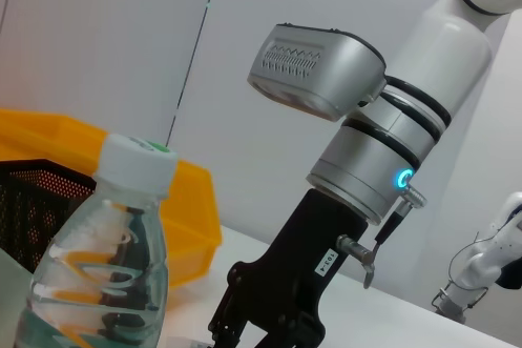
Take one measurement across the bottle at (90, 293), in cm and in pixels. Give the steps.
Physical size ≈ 5.5 cm
Edge pixels: (33, 279), (163, 312)
Size in pixels = √((163 − 33)² + (312 − 279)²) = 134 px
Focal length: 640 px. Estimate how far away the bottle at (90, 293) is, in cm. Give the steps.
Distance from the camera = focal length × physical size ÷ size in pixels = 640 × 5.5 ÷ 134 = 26.3 cm
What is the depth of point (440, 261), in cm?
238.7
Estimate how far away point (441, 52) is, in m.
0.422
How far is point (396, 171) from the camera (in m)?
0.409
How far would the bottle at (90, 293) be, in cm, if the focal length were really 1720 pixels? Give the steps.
Distance from the camera = focal length × physical size ÷ size in pixels = 1720 × 5.5 ÷ 134 = 70.6 cm
